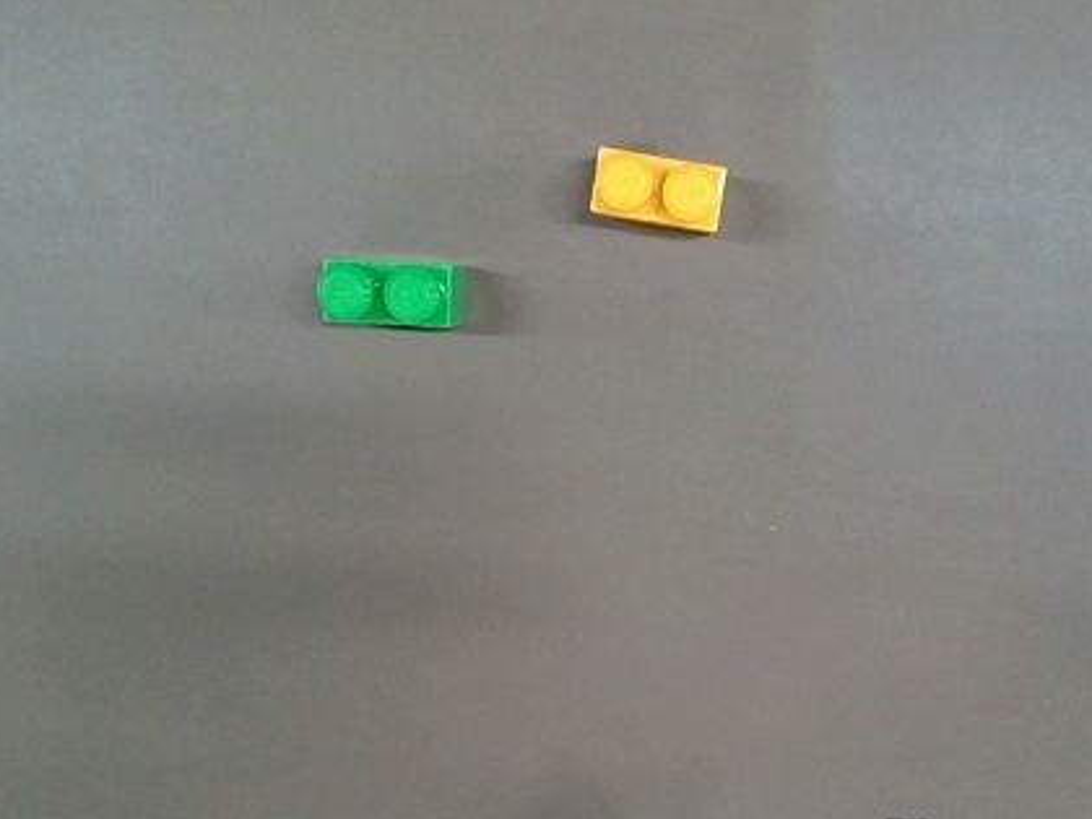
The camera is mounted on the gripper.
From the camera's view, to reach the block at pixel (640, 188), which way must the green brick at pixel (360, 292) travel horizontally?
Right.

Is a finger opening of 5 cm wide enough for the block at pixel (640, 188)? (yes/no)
Yes.

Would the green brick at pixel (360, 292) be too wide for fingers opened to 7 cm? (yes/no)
No.

